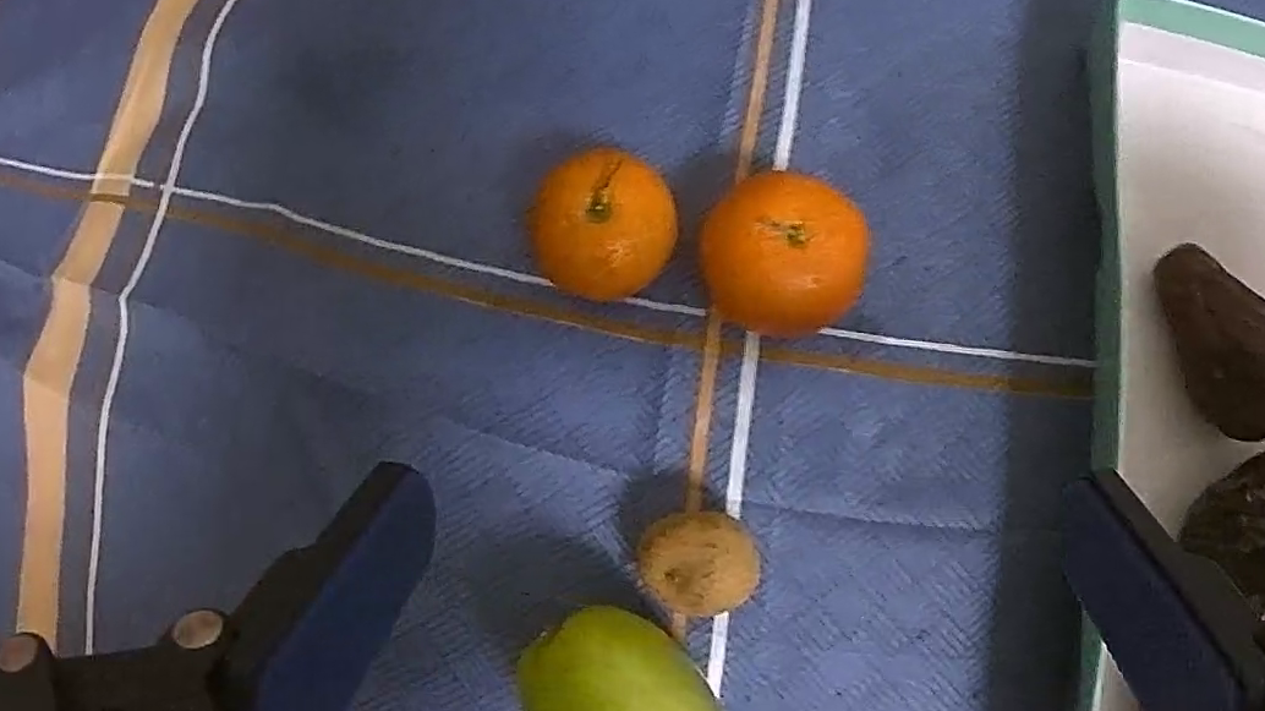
**Question:** From the camera's viewpoint, on which side of the green fruit seen at column 620, row 710 is the wrinkled dark brown fruit seen at column 1239, row 350 located: right or left?
**Answer:** Right

**Question:** Turn this photo 90° to the right: does the wrinkled dark brown fruit seen at column 1239, row 350 end up below or above the orange seen at column 784, row 251?
**Answer:** Below

